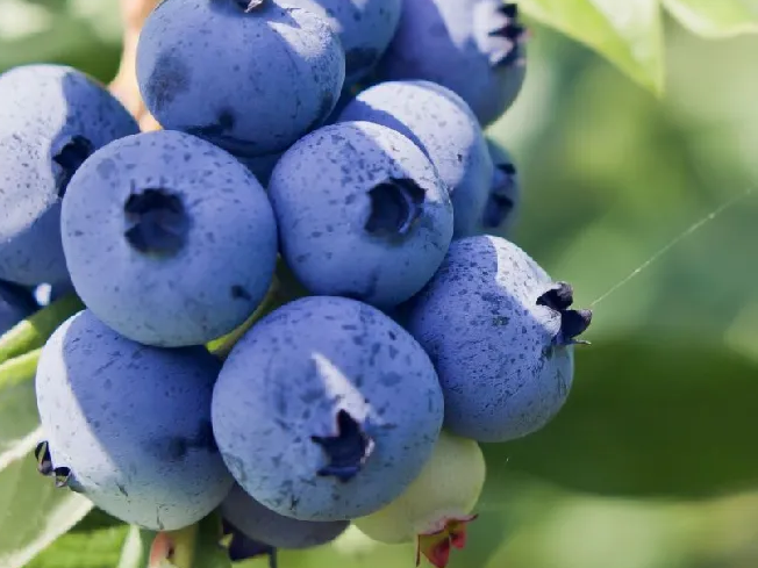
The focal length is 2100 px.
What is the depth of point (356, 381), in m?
0.135
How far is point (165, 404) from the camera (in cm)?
14.0
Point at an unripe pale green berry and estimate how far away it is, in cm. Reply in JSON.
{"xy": [434, 503], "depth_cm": 14.7}
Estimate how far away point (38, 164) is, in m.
0.147
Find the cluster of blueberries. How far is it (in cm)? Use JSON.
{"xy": [191, 235], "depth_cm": 13.5}
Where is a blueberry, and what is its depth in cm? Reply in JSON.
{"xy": [130, 424], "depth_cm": 14.0}
